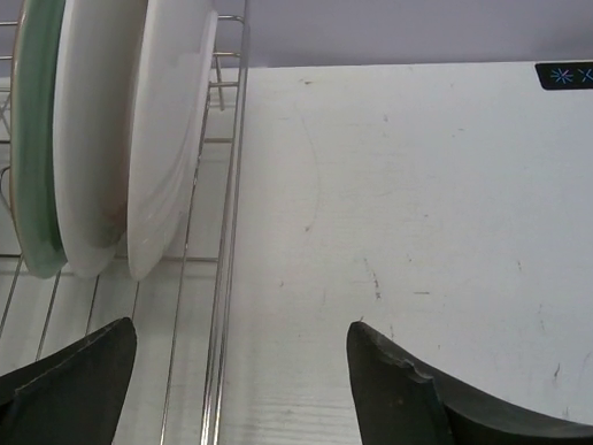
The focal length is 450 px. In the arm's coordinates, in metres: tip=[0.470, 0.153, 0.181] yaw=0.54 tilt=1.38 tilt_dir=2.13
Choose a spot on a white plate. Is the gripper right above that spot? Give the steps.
White plate: at (101, 31)
Spot straight below the gripper: (268, 424)
Gap right in the picture ≈ -0.054 m
Gap up in the picture ≈ 0.114 m
Picture right, in the arm's axes = (cos(yaw), sin(yaw)) = (cos(0.54), sin(0.54)) = (0.858, 0.514)
Picture up, in the arm's axes = (-sin(yaw), cos(yaw)) = (-0.514, 0.858)
Move = gap right × picture right + gap up × picture up = -0.054 × (0.858, 0.514) + 0.114 × (-0.514, 0.858) = (-0.105, 0.070) m
Target = tip + move = (0.470, 0.153) + (-0.105, 0.070) = (0.365, 0.223) m
Length of the move = √((-0.105)² + 0.070²) = 0.126 m
Lined up (within 0.02 m)? 0.126 ≥ 0.02, so no
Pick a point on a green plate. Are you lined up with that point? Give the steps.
Green plate: at (40, 22)
Spot straight below the gripper: (268, 424)
Gap right in the picture ≈ -0.076 m
Gap up in the picture ≈ 0.114 m
Picture right, in the arm's axes = (cos(yaw), sin(yaw)) = (cos(0.54), sin(0.54)) = (0.858, 0.514)
Picture up, in the arm's axes = (-sin(yaw), cos(yaw)) = (-0.514, 0.858)
Move = gap right × picture right + gap up × picture up = -0.076 × (0.858, 0.514) + 0.114 × (-0.514, 0.858) = (-0.124, 0.059) m
Target = tip + move = (0.470, 0.153) + (-0.124, 0.059) = (0.346, 0.212) m
Length of the move = √((-0.124)² + 0.059²) = 0.137 m
Lined up (within 0.02 m)? 0.137 ≥ 0.02, so no
